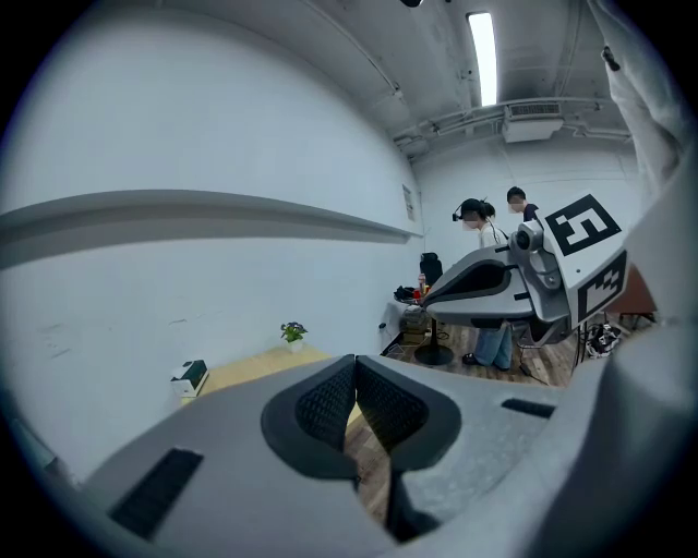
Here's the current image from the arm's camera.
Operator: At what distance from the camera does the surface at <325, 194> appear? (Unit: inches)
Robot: 38.3
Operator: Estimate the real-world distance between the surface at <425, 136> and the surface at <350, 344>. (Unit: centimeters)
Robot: 318.1
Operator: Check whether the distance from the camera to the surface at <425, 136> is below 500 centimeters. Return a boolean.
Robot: True
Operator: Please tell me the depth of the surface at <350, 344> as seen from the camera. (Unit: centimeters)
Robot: 131.2
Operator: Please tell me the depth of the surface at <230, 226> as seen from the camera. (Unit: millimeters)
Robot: 674
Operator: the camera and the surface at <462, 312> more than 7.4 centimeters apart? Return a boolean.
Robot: True
